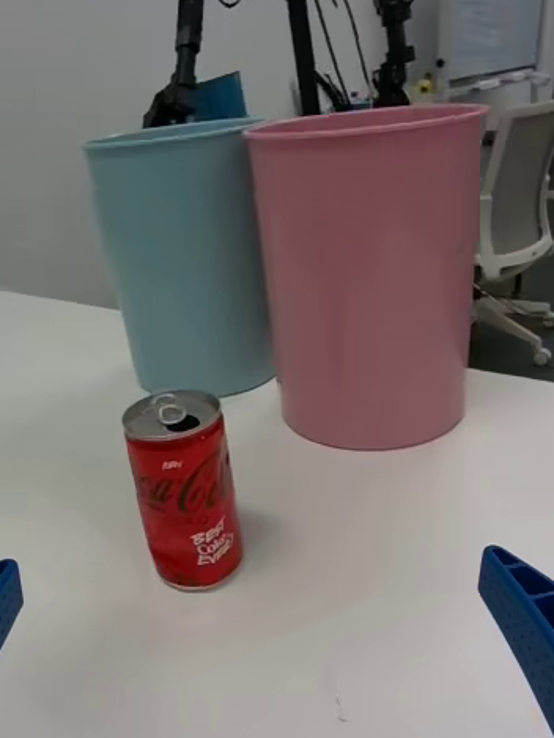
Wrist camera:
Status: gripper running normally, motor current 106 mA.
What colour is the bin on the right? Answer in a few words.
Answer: Pink
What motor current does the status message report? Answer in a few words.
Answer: 106 mA
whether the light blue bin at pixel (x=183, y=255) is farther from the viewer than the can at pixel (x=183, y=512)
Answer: yes
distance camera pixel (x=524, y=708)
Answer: About 10.4 in from the camera.
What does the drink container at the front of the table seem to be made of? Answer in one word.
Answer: Metal
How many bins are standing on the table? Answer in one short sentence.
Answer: There are two bins on the table.
